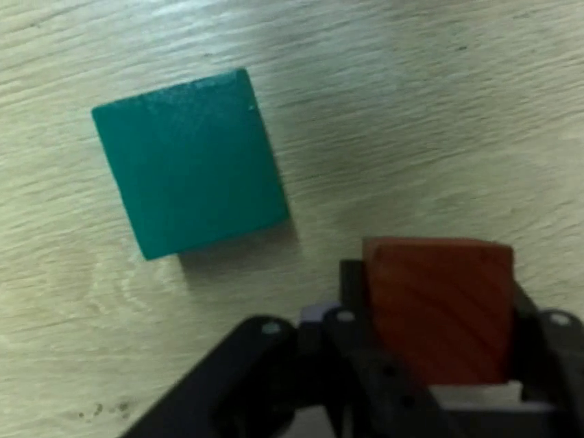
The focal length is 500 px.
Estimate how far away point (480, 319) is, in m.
0.138
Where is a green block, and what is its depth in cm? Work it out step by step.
Position in the image: (193, 164)
Edges: (168, 87), (216, 242)
Span in pixels = sqrt((216 - 168)**2 + (242 - 87)**2) = 162 px
Physical span ~ 5.0 cm
Distance from the camera = focal length * physical span / span in pixels = 500 * 5.0 / 162 = 15.4 cm
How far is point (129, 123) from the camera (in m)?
0.153
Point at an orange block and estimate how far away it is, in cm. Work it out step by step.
Position in the image: (441, 315)
Edges: (440, 238), (440, 384)
Span in pixels = 384 - 238 = 146 px
Physical span ~ 4.0 cm
Distance from the camera = focal length * physical span / span in pixels = 500 * 4.0 / 146 = 13.7 cm
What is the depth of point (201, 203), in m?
0.160
